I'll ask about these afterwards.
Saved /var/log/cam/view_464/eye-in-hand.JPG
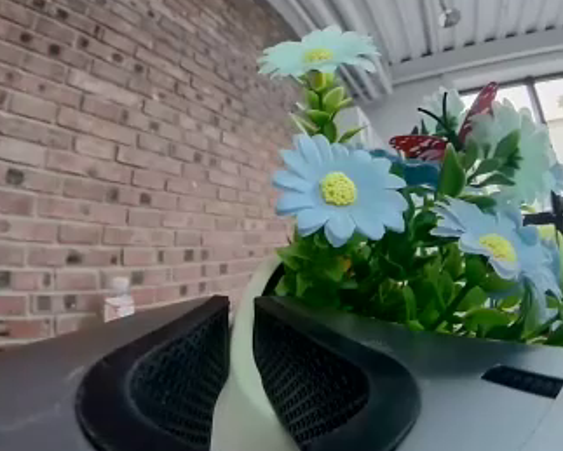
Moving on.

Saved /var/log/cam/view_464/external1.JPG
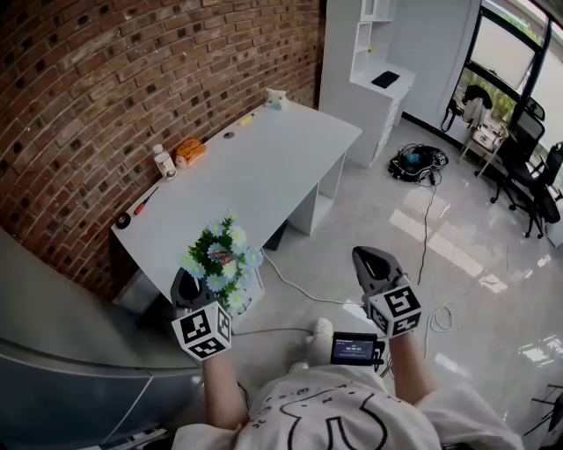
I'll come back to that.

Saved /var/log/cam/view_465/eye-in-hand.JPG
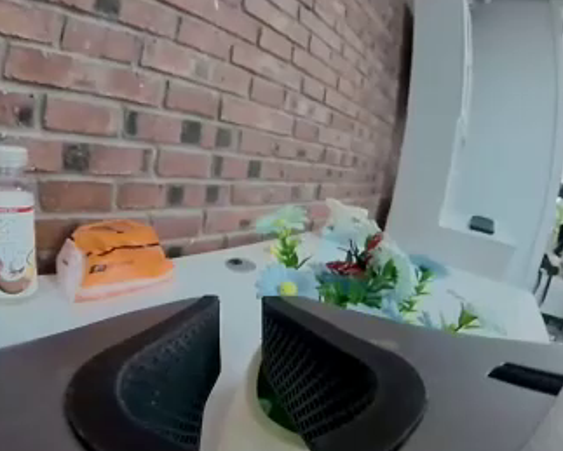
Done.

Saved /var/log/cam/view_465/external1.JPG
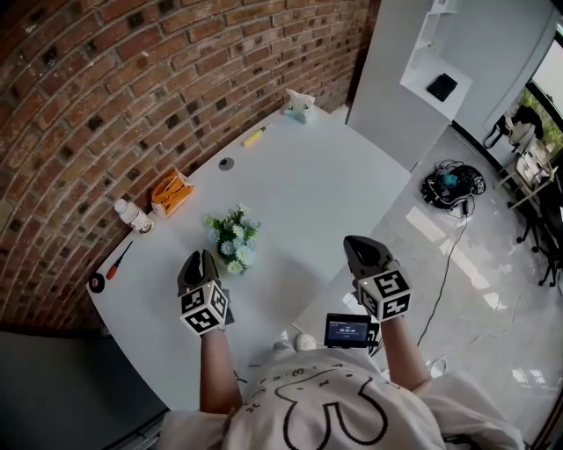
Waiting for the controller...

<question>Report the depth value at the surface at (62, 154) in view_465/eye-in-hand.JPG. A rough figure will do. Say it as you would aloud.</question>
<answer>twenty-eight centimetres</answer>
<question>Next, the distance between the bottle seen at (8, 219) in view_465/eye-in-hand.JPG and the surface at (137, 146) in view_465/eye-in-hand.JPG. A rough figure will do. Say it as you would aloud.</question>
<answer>twenty-two centimetres</answer>
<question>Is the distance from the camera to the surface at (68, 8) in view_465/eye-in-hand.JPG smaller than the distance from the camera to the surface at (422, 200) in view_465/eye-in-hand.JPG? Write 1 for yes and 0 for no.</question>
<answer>1</answer>
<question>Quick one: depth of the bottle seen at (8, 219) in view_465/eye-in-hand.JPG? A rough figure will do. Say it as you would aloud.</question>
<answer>nineteen centimetres</answer>
